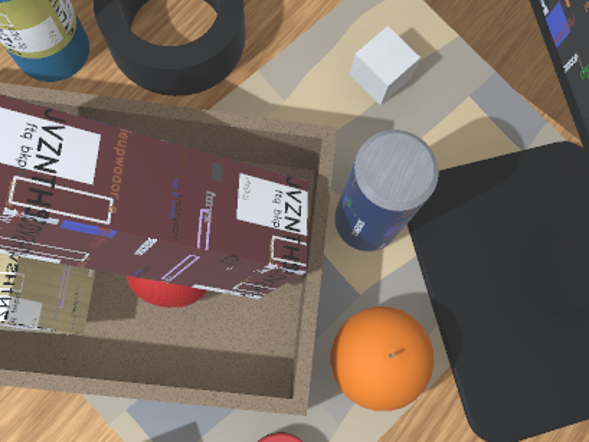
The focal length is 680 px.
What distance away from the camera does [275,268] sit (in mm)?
423

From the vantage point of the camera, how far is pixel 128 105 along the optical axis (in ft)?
1.580

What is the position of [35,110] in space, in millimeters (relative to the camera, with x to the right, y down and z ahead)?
(-140, -60, 378)

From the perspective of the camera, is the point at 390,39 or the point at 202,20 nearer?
the point at 390,39

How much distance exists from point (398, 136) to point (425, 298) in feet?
0.540

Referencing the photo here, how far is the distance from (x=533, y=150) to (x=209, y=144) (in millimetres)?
266

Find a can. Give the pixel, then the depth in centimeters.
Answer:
(385, 189), 41.3 centimeters

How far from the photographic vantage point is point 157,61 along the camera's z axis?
1.708 ft

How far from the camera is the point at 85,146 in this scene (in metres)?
0.385

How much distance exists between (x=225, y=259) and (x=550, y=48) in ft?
0.792

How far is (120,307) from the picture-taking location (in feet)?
1.702

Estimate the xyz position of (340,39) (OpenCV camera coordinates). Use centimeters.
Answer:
(4.0, -15.6, 58.5)

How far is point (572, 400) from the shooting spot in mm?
508

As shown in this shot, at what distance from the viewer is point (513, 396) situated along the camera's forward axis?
1.662 ft

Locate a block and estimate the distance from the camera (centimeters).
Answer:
(383, 65), 53.9 centimeters

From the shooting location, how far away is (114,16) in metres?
0.528
